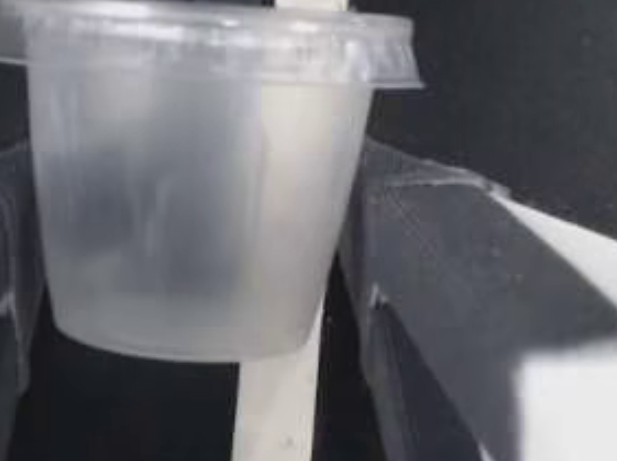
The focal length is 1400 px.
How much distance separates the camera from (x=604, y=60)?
6.67 inches

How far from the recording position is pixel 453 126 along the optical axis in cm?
16.6

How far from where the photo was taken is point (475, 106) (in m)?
0.17

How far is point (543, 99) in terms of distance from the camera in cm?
16.8

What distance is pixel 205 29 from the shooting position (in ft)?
0.33

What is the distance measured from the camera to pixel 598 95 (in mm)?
169

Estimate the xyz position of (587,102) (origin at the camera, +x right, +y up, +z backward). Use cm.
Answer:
(3.3, 1.5, -16.8)

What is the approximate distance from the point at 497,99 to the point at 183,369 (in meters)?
0.05

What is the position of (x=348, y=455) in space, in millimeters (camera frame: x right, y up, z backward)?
(4, -25, -157)

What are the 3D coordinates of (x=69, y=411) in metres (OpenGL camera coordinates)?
(-0.026, -0.020, -0.154)

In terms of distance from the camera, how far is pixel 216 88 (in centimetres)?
10.3

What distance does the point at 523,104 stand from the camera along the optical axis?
16.7cm

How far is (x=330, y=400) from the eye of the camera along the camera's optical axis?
0.16 metres
